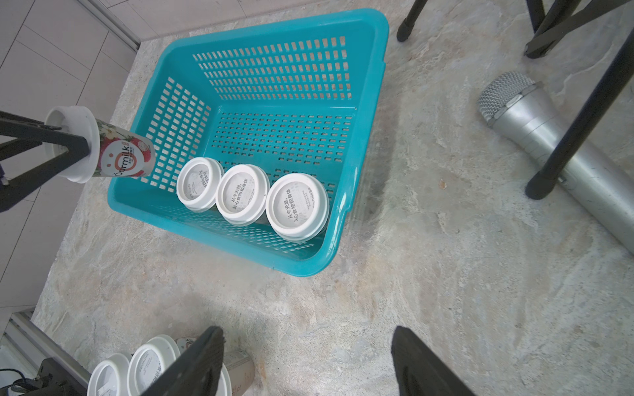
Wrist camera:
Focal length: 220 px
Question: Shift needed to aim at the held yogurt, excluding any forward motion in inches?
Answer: 8.7 in left, 0.9 in up

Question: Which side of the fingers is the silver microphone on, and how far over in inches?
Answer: 8.9 in right

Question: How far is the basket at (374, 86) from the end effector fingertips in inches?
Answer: 8.1 in

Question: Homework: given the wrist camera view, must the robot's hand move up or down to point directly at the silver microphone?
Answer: up

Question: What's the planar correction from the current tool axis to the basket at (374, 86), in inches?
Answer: 2.4 in right, 3.6 in up

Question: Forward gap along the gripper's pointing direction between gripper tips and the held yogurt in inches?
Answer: 7.3 in

